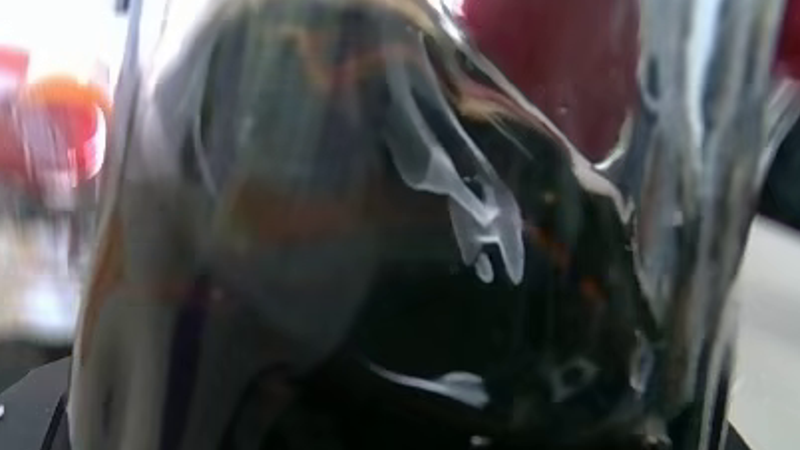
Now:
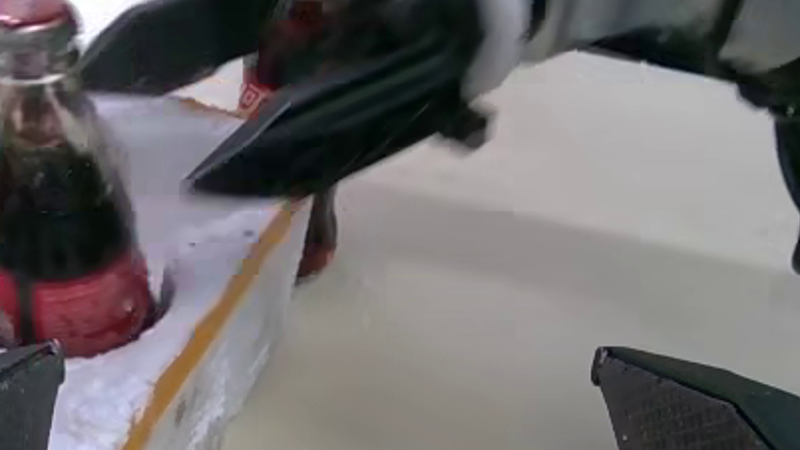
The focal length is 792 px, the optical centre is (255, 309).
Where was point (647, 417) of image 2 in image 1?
on the gripper
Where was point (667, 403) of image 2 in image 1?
on the gripper
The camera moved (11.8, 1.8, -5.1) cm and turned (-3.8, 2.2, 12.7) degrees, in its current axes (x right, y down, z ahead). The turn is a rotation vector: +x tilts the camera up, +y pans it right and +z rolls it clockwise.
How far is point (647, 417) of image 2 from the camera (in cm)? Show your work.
Match in image 1: it moves with the camera, so can't triangulate
Depth by eye ≈ 9.1 cm
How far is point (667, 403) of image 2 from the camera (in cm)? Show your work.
Match in image 1: it moves with the camera, so can't triangulate
Depth by eye ≈ 8.6 cm
